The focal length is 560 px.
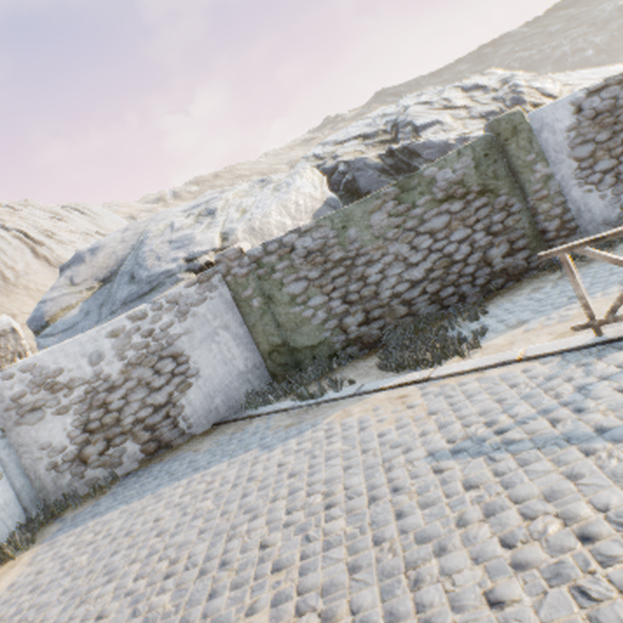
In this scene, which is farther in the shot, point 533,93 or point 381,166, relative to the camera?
point 533,93

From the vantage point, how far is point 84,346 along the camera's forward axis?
11455mm

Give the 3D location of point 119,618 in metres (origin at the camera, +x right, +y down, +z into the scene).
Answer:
(-2.03, 3.18, 6.13)

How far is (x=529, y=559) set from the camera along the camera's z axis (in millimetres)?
4230

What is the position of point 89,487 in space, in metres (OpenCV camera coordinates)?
(-4.29, 3.33, 10.97)

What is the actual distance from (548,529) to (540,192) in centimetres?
838

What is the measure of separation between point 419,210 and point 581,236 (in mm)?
3240

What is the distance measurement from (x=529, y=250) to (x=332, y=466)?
679 centimetres

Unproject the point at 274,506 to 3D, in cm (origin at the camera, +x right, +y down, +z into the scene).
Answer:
(-46, 230, 695)

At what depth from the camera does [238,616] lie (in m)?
5.19

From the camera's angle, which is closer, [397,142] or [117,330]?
[117,330]

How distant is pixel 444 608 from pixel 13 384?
9897 mm

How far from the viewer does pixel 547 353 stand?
292 inches

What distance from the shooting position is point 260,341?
12.0m

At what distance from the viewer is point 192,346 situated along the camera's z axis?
11.9 m

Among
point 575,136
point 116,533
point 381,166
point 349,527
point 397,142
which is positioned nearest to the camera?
point 349,527

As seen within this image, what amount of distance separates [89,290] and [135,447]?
21.6ft

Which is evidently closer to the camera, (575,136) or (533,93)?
(575,136)

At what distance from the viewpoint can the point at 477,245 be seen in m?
11.6

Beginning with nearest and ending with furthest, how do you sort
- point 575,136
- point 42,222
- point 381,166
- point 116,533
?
1. point 116,533
2. point 575,136
3. point 381,166
4. point 42,222

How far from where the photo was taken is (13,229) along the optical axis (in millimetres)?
40765

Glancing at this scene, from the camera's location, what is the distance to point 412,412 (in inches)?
304

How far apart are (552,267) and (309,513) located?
25.4 feet
